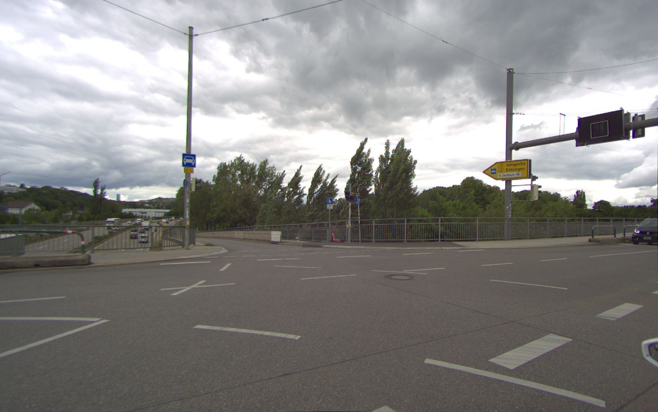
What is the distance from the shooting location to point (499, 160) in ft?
69.1

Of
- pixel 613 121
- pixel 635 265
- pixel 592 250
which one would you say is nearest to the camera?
pixel 635 265

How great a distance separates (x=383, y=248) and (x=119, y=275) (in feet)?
34.7

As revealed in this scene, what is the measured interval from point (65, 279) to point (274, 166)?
72990 millimetres

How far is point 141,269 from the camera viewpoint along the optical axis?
30.6 ft

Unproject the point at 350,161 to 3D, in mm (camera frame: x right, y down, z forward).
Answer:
(1419, -3342, 24920)

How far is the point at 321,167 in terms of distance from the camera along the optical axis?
30.7 metres

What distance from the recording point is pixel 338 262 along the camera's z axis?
35.2ft

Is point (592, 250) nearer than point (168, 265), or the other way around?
point (168, 265)

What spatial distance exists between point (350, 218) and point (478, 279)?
13268 millimetres

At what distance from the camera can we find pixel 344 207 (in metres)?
24.5

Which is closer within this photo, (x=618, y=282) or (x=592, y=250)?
(x=618, y=282)

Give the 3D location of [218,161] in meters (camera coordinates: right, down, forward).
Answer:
(-26.00, -10.42, 77.88)

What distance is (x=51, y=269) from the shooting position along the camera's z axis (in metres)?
9.30

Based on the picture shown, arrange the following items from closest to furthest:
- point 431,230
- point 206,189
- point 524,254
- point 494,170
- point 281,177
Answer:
point 524,254 < point 494,170 < point 431,230 < point 281,177 < point 206,189

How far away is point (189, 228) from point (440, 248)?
12181mm

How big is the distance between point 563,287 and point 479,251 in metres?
7.15

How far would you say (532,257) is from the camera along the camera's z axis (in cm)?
1205

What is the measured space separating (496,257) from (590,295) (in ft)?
18.2

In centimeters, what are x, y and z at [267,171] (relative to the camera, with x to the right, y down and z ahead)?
(-1430, -800, 7520)

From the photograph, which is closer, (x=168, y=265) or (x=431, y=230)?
(x=168, y=265)

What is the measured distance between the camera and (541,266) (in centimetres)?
1003

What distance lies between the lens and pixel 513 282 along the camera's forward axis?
7.62 m
